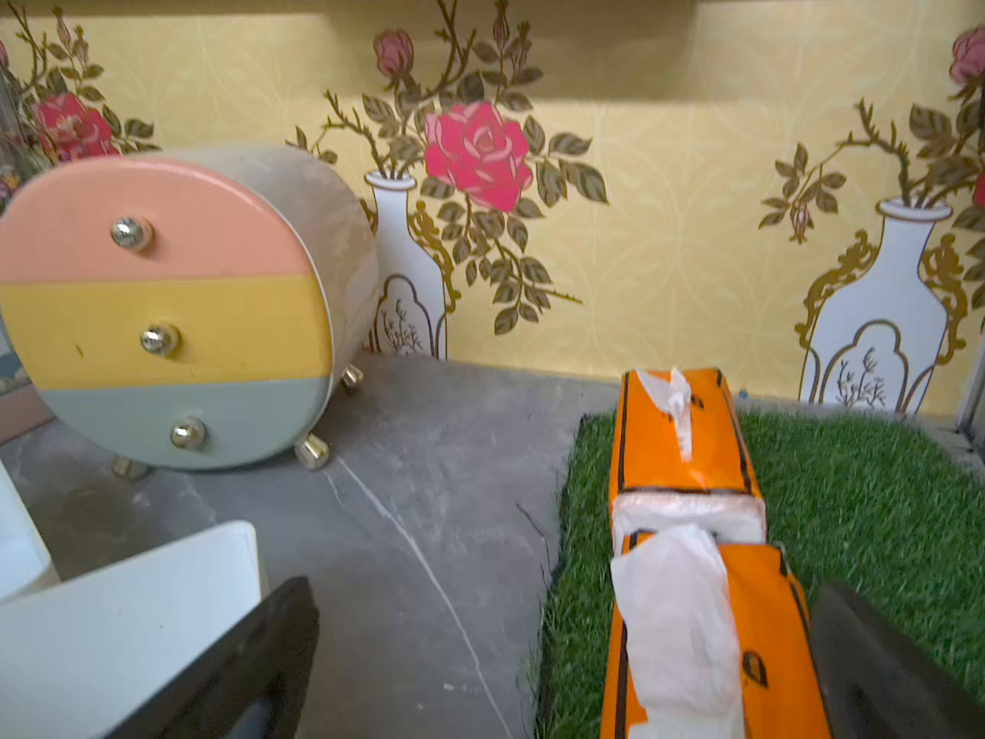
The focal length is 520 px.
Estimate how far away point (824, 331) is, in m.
0.560
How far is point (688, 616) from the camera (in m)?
0.243
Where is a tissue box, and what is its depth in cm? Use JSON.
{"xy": [663, 491], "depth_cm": 31.7}
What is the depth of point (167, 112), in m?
0.590
